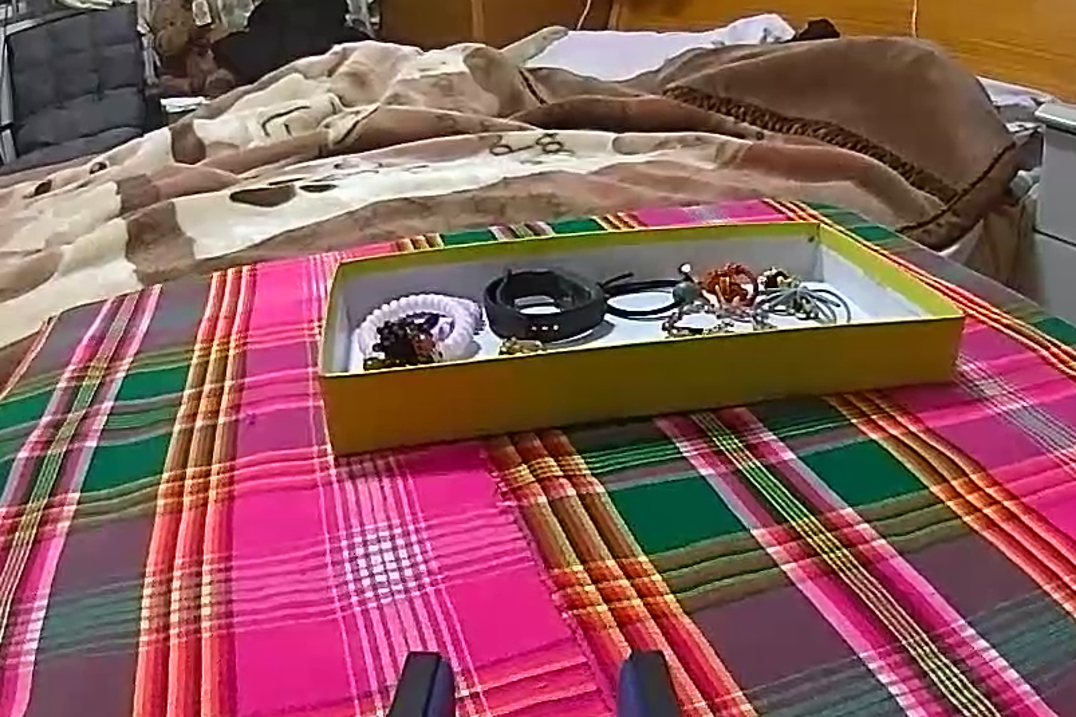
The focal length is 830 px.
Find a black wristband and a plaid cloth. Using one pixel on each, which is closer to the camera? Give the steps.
Black wristband: at (570, 307), depth ~ 42.4 cm
Plaid cloth: at (957, 627), depth ~ 21.8 cm
Depths: 21.8 < 42.4
Answer: plaid cloth
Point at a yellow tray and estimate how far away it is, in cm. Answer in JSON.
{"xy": [905, 331], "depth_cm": 32.9}
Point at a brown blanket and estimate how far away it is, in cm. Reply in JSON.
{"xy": [362, 144], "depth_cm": 115.6}
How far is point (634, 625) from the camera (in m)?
0.23
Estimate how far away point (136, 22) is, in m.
2.06
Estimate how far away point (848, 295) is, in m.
0.43
